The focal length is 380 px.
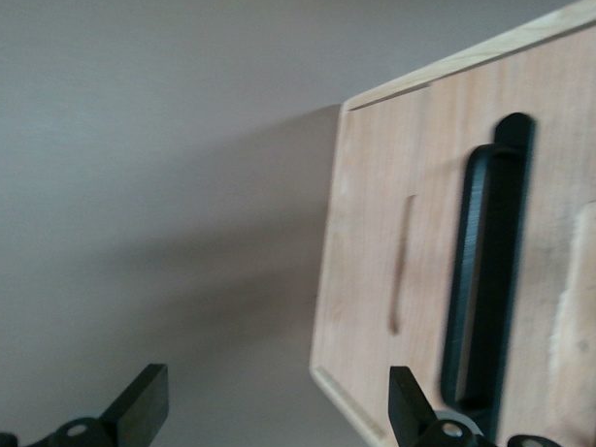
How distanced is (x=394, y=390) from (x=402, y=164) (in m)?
0.229

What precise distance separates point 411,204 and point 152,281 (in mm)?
265

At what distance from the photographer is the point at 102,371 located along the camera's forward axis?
37.3 centimetres

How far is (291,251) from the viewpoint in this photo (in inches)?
17.55

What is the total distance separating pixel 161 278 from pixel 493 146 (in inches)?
12.78

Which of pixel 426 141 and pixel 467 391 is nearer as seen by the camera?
pixel 467 391

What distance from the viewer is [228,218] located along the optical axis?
412mm

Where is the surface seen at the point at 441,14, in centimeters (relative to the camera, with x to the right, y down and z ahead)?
(18.6, -27.2, 49.0)

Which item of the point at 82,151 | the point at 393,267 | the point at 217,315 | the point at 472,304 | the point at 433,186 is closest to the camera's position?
the point at 472,304

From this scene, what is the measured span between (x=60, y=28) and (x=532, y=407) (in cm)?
45.5

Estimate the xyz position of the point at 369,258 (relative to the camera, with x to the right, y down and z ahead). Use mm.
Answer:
(69, 34, 365)

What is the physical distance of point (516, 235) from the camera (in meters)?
0.213

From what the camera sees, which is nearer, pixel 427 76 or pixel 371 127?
pixel 427 76

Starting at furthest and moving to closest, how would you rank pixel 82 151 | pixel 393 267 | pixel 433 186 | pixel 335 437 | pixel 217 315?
pixel 335 437
pixel 217 315
pixel 82 151
pixel 393 267
pixel 433 186

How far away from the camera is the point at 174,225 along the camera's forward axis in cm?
39.0

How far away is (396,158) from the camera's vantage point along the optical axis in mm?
334

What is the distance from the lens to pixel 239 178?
41.2cm

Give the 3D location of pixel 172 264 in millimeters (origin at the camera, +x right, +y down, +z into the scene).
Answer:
(-131, 43, 393)

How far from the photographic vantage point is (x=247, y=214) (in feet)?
1.377

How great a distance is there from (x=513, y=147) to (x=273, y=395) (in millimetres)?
381

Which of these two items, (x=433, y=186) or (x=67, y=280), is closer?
(x=433, y=186)

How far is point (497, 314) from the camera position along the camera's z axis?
21.3 cm

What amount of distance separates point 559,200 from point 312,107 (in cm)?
29.4
